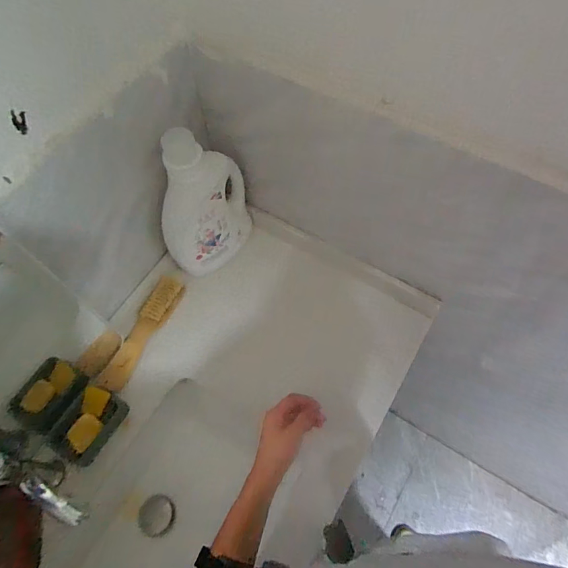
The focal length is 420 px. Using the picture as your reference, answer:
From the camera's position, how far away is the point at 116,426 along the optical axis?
70.4cm

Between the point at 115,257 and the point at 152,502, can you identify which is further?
the point at 152,502

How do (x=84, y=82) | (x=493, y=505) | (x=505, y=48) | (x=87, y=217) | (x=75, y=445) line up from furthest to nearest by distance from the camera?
(x=493, y=505) → (x=75, y=445) → (x=87, y=217) → (x=84, y=82) → (x=505, y=48)

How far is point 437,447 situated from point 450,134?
45.61 inches

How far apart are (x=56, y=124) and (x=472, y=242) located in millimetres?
576

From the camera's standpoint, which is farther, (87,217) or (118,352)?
(118,352)

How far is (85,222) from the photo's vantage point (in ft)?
1.941

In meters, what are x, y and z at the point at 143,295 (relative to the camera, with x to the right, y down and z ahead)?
(-0.261, 0.022, 0.777)

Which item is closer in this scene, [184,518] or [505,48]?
[505,48]

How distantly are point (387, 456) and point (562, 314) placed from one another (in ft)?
2.211

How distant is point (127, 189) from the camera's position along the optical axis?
2.036 ft

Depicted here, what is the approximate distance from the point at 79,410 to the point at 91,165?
0.406m

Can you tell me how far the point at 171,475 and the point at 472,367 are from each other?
0.957 m

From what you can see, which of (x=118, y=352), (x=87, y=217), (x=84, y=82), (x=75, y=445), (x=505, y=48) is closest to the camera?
(x=505, y=48)

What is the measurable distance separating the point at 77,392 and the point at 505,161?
734 mm

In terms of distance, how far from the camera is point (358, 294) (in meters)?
0.818

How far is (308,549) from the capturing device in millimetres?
611

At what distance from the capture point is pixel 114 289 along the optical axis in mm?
723

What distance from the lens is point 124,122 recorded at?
0.564 meters

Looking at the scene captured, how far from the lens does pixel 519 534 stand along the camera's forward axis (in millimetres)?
1222

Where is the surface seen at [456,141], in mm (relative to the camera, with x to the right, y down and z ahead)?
(204, -168, 492)

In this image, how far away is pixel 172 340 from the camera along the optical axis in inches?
30.96

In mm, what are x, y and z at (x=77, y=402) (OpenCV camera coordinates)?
(-352, 202, 711)
